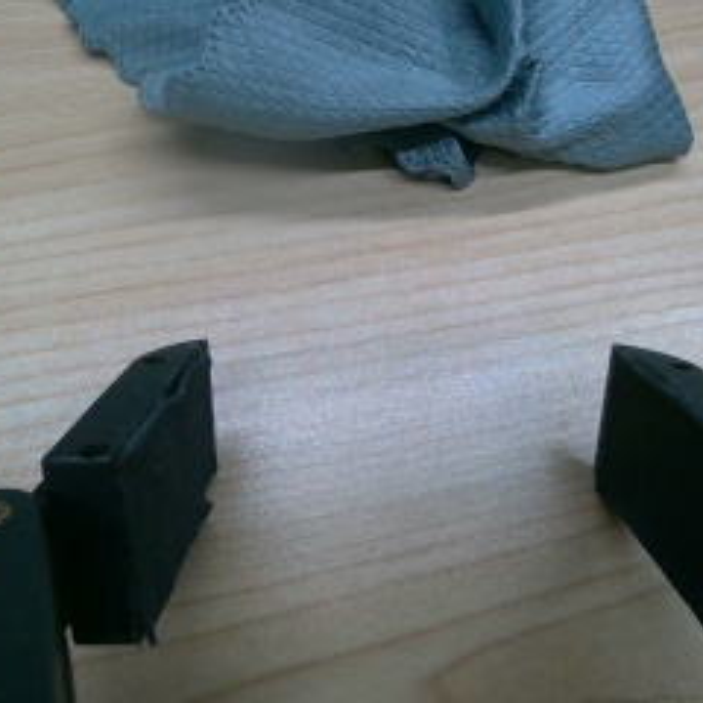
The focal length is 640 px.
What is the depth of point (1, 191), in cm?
13.8
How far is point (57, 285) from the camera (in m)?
0.13
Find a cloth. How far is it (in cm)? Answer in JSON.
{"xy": [385, 68], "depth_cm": 13.6}
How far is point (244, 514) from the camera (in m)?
0.10
